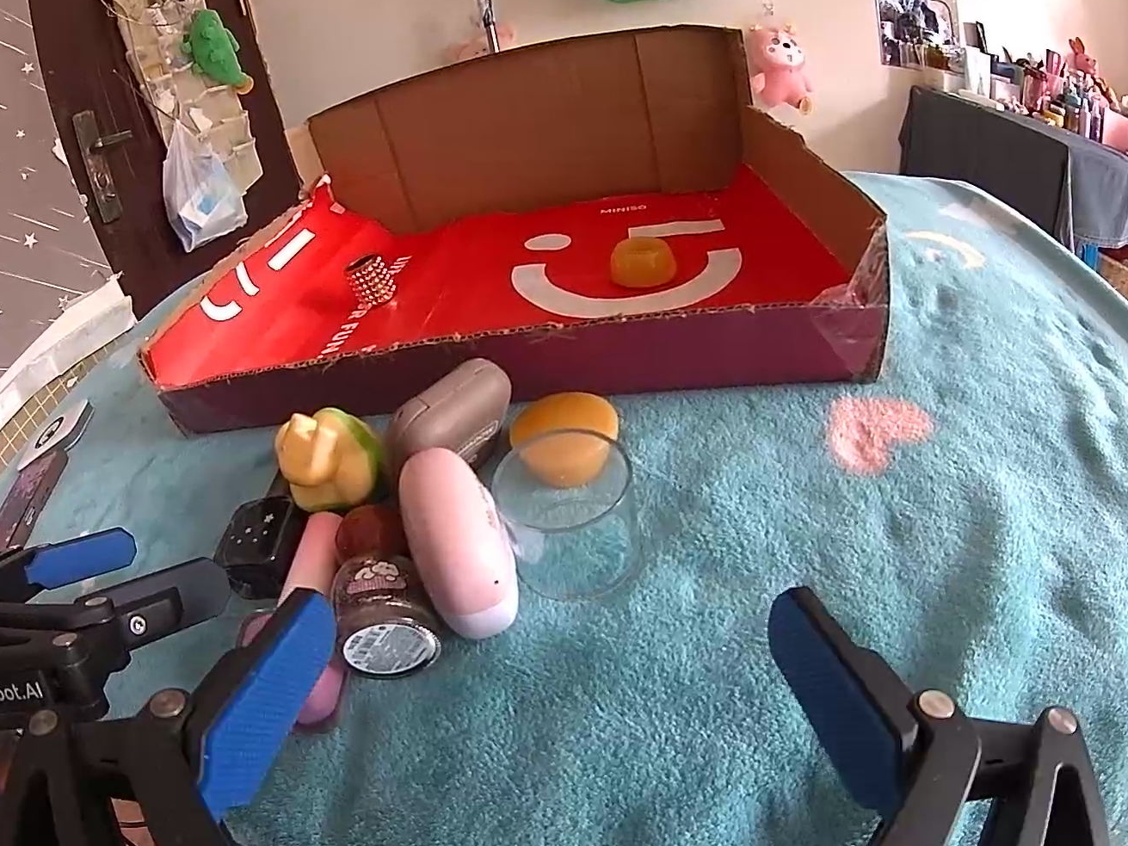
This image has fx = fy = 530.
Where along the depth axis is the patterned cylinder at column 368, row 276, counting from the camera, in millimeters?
307 millimeters

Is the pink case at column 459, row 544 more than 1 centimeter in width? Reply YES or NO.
YES

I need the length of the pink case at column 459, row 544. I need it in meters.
0.053 meters

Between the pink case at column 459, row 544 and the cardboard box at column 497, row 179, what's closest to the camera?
the pink case

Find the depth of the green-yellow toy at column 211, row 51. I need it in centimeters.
79.2 centimeters

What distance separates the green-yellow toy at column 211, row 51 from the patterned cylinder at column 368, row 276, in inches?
46.2 inches

